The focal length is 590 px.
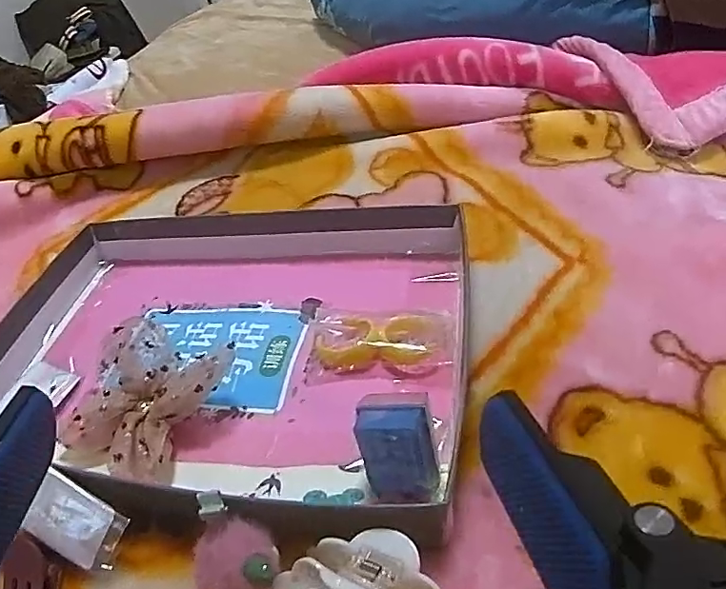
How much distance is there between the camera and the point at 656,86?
0.49 metres

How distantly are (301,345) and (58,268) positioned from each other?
213 mm

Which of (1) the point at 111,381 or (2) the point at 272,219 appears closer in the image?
(1) the point at 111,381

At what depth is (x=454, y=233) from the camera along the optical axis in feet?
1.32

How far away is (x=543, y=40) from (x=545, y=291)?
0.36 m

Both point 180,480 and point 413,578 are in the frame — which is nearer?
point 413,578

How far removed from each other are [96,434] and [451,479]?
0.629 ft

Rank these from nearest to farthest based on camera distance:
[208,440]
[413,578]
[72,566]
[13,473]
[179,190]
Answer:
1. [13,473]
2. [413,578]
3. [72,566]
4. [208,440]
5. [179,190]

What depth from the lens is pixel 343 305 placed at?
384 mm

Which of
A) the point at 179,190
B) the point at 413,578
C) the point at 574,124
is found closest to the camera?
the point at 413,578

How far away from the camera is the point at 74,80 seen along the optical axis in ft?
5.36

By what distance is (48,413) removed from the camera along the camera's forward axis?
10.4 cm

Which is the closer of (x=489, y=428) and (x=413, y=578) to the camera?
(x=489, y=428)

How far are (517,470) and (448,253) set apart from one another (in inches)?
12.31

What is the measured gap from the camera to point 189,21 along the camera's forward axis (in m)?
1.31

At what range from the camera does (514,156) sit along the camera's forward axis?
494 mm

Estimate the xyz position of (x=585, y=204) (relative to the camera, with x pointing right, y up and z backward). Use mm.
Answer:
(172, 65, -422)

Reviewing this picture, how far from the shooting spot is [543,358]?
1.069ft

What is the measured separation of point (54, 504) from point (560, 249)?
34.8cm

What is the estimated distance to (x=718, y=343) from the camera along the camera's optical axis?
0.30 metres

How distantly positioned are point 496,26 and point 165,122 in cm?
38.0

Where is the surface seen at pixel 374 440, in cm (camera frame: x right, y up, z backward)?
(0.6, -6.4, -25.2)

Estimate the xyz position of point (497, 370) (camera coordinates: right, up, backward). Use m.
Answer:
(0.078, -0.044, -0.327)
